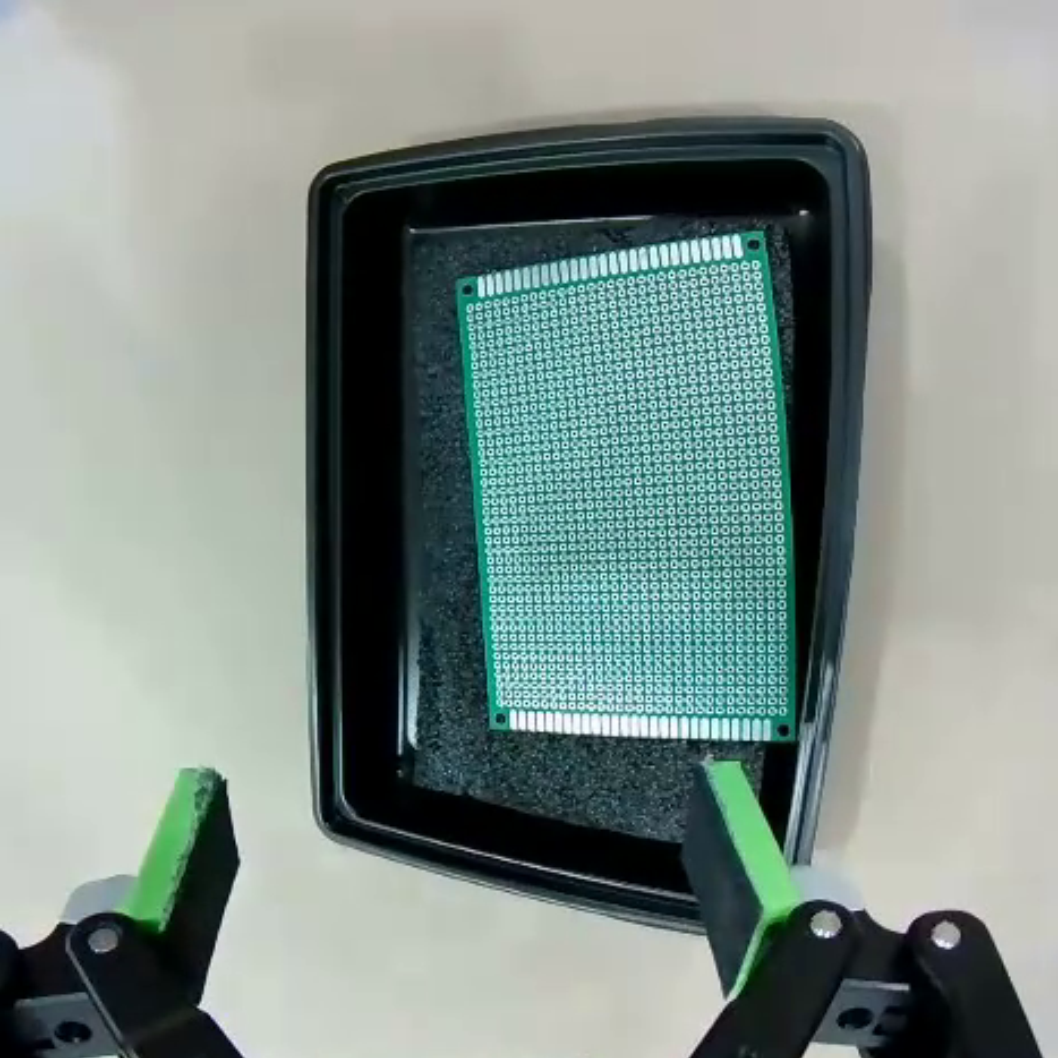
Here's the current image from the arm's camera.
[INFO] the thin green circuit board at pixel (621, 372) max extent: 12.2cm
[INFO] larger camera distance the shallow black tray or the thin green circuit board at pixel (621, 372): the thin green circuit board
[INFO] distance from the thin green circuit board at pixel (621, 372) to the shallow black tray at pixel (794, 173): 6.5cm
